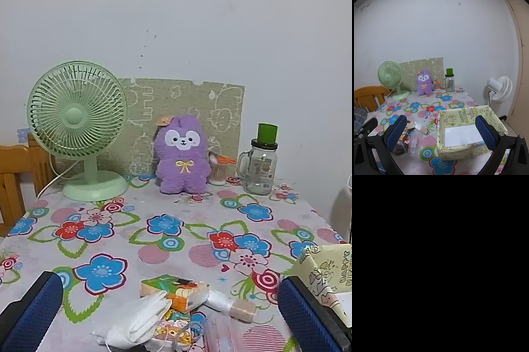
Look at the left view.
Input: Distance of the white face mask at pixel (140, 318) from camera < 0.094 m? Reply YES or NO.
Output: NO
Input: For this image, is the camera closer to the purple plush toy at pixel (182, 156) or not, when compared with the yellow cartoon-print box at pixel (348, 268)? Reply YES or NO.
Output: NO
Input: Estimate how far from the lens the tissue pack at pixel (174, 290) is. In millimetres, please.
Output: Estimated at 284 mm.
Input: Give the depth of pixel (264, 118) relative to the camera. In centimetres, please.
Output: Depth: 75.9 cm.
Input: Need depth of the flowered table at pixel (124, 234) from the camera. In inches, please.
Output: Its depth is about 18.7 in.
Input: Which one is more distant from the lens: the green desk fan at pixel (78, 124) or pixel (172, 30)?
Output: Pixel (172, 30).
